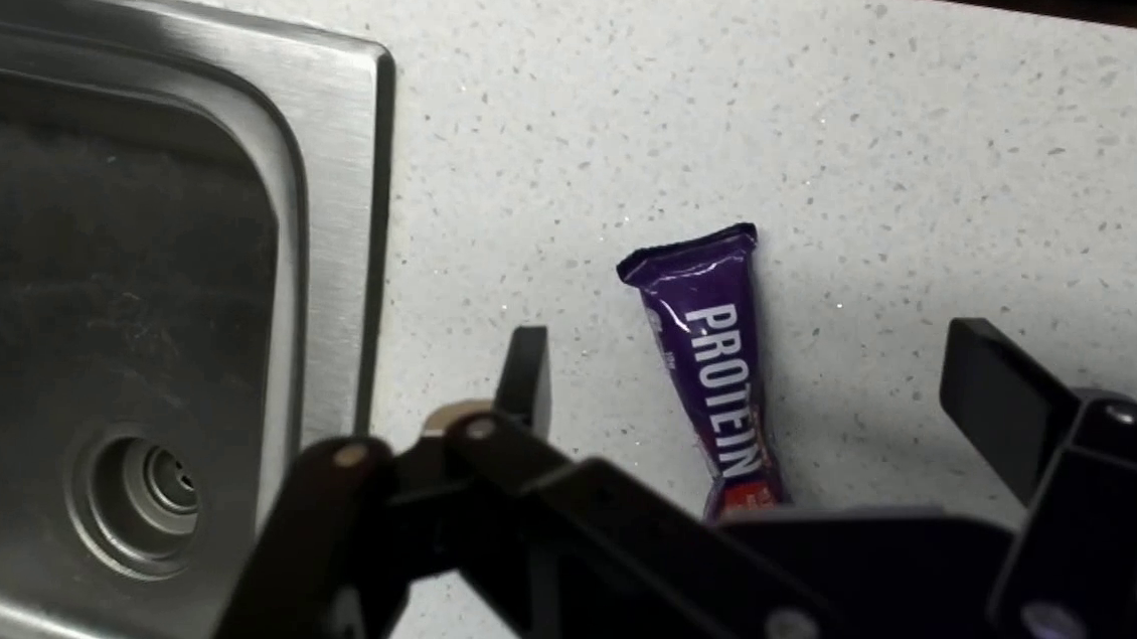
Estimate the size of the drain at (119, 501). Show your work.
Actual size ≈ 9.3 cm
Edge pixels: (69, 488), (196, 523)
Apparent size = sqrt((196 - 69)^2 + (523 - 488)^2) = 132 px
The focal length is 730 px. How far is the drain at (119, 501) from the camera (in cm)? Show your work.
Depth = focal length * actual size / apparent size = 730 * 9.3 / 132 = 51.4 cm
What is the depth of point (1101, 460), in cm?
9.5
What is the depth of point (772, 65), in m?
0.250
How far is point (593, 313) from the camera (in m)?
0.278
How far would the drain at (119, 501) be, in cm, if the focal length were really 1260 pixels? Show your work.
Depth = focal length * actual size / apparent size = 1260 * 9.3 / 132 = 88.8 cm
